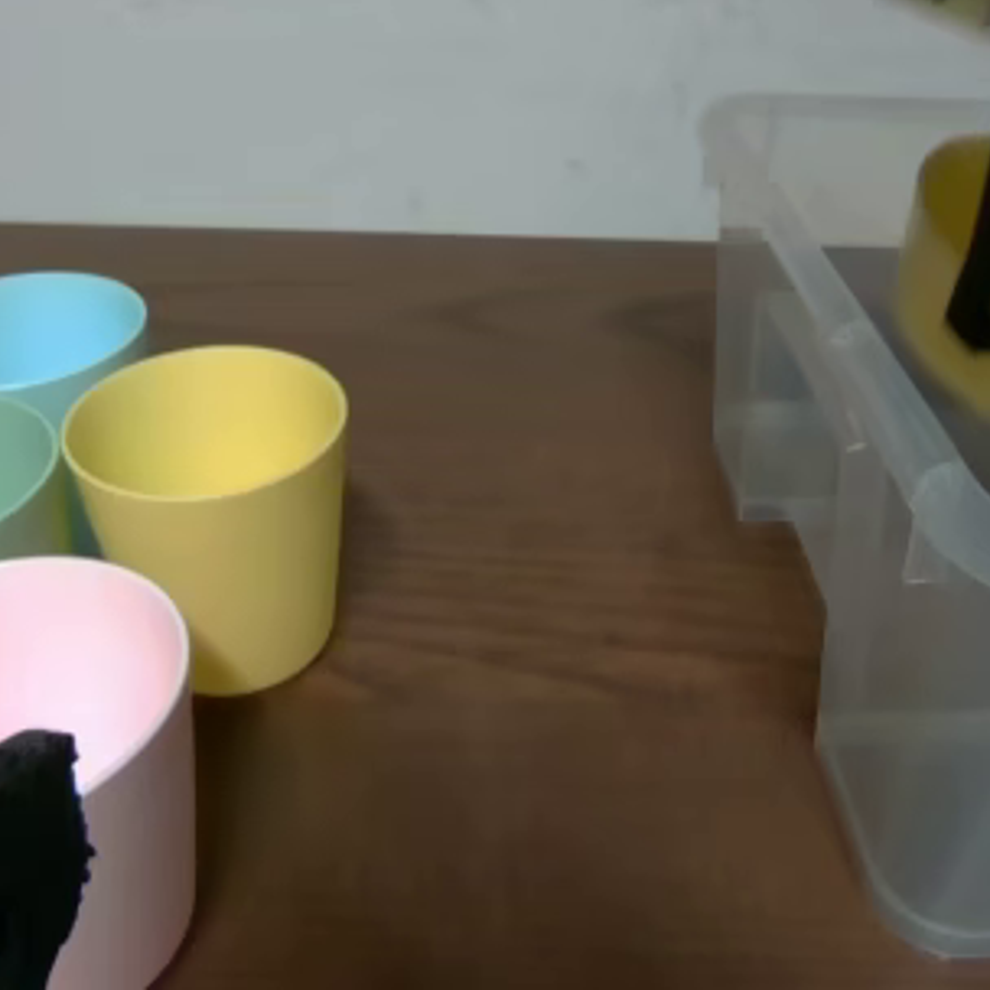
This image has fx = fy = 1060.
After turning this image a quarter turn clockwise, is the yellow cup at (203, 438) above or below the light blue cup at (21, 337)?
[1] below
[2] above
[1]
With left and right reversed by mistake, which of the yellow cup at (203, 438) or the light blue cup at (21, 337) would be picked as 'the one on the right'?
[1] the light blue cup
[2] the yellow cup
[1]
